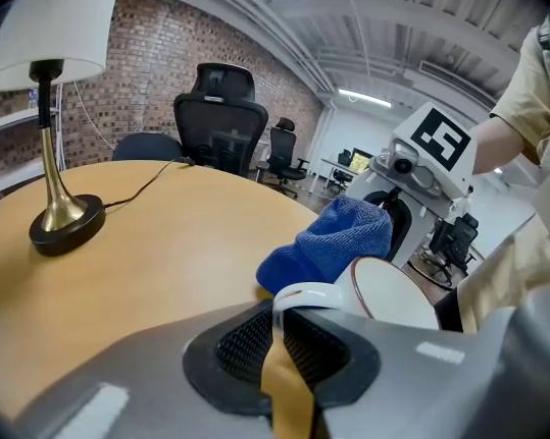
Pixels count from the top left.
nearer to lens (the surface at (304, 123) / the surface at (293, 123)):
The surface at (293, 123)
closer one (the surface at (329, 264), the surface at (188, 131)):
The surface at (329, 264)
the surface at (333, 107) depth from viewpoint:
385.1 centimeters
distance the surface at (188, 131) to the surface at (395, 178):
95.6 centimeters
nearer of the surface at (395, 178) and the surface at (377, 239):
The surface at (377, 239)
